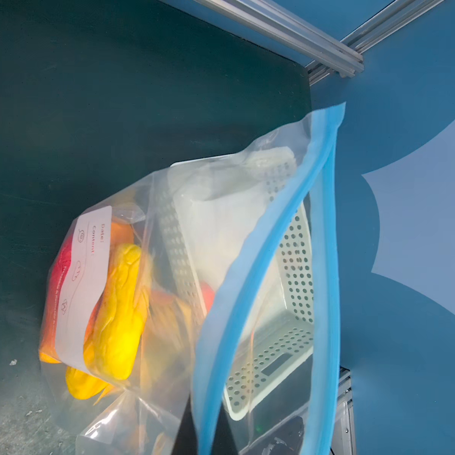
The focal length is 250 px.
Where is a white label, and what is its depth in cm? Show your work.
Position in the image: (85, 280)
Edge pixels: (67, 364), (98, 209)
Apparent span = √((98 − 67)² + (364 − 209)²) = 158 px
True span ≈ 12.4 cm
Distance from the camera = focal length × true span ÷ apparent span = 250 × 12.4 ÷ 158 = 19.6 cm
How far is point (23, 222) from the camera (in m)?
0.29
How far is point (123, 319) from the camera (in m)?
0.25
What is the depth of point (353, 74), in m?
0.53
